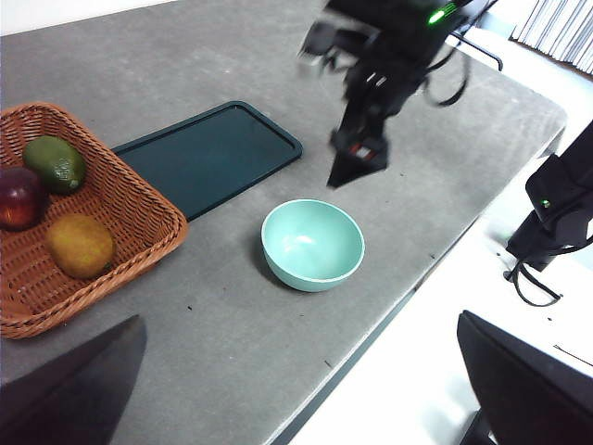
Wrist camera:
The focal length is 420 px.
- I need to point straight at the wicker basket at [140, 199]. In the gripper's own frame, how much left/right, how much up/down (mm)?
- 184 mm left, 70 mm down
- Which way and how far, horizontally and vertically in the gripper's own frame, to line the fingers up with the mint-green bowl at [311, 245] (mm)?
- 10 mm right, 143 mm down
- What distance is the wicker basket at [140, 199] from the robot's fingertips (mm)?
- Approx. 399 mm
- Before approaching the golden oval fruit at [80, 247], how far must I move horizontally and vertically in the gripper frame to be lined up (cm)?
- 22.2 cm left, 9.8 cm down
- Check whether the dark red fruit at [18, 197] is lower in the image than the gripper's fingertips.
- No
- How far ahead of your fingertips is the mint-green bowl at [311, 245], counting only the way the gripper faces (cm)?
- Approx. 38.6 cm
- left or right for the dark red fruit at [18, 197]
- Left
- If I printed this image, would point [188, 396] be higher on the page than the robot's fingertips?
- No
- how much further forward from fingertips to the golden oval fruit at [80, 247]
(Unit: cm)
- Approx. 27.9 cm
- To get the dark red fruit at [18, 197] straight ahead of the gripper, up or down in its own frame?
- Down
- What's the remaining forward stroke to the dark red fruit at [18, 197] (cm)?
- Approx. 31.4 cm
